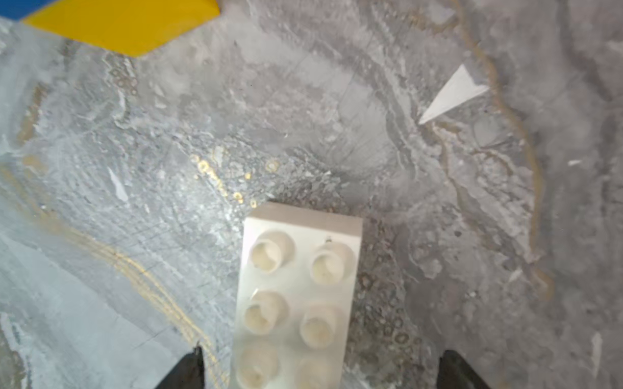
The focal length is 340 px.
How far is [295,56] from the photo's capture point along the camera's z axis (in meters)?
0.10

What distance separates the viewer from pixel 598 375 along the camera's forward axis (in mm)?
103

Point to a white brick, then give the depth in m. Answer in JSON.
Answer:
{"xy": [293, 333], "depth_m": 0.096}

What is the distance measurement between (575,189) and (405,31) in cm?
6.4

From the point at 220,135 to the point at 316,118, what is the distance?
0.03 meters

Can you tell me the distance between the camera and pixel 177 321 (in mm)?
125

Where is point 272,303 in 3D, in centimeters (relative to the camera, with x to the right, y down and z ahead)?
(-1.0, 2.7, 9.3)

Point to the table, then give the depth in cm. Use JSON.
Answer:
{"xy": [594, 194], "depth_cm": 9.4}

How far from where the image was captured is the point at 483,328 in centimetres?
10.6

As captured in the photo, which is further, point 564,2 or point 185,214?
point 185,214

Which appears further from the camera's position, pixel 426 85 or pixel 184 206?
pixel 184 206

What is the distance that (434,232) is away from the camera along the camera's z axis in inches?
4.10

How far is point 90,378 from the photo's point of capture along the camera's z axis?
0.446 feet

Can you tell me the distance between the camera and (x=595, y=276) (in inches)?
3.86

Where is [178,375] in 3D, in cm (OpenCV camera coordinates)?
(-3.2, 4.1, 8.7)

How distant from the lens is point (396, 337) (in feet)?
0.37

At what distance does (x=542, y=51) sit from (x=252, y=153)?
0.289 ft
